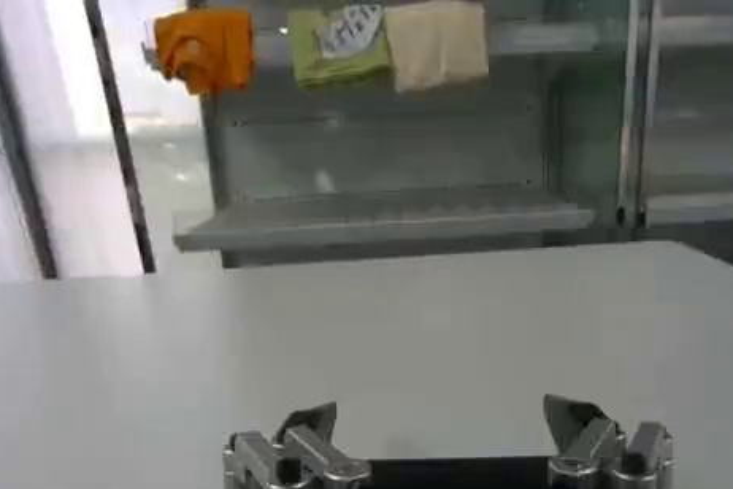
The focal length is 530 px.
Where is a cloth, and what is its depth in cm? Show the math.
Location: (205, 35)
Endpoints: (157, 56), (252, 46)
Size in pixels = √((252 − 157)² + (56 − 46)²) = 96 px
Actual size ≈ 18.4 cm
Distance = focal length × actual size / size in pixels = 530 × 18.4 / 96 = 101.6 cm
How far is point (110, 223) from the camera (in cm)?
170.1
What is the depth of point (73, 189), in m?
1.665
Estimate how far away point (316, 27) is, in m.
1.009
